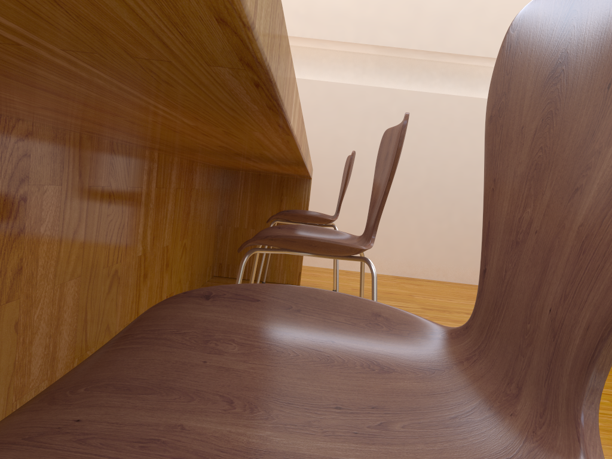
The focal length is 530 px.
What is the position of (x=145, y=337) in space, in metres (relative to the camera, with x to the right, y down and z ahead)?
(-0.13, 0.09, 0.43)

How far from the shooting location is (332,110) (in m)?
3.43

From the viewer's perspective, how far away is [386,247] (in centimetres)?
349

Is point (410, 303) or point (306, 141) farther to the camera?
point (410, 303)

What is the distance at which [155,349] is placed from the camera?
403mm

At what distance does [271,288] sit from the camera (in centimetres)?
53

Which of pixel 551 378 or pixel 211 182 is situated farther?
pixel 211 182

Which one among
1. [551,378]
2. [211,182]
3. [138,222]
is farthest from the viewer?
[211,182]

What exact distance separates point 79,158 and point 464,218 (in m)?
2.82

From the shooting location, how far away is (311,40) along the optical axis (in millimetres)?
3463

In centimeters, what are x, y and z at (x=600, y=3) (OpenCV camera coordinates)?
(20, -15, 36)

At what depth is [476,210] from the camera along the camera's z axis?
3.46 m

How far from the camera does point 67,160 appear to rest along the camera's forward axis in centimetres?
102

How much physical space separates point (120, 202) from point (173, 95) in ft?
3.19

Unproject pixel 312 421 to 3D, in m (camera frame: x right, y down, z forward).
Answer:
(0.00, 0.11, 0.31)

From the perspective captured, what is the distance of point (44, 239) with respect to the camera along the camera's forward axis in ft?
3.17

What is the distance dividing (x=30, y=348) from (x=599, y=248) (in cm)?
97

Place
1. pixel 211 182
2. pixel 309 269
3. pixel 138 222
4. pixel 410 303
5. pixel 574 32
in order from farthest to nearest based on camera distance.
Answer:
1. pixel 309 269
2. pixel 410 303
3. pixel 211 182
4. pixel 138 222
5. pixel 574 32

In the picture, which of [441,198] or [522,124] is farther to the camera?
[441,198]

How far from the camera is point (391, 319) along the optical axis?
503 millimetres

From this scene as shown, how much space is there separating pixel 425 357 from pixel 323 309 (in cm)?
12

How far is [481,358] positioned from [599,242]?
140mm

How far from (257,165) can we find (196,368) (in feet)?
4.62
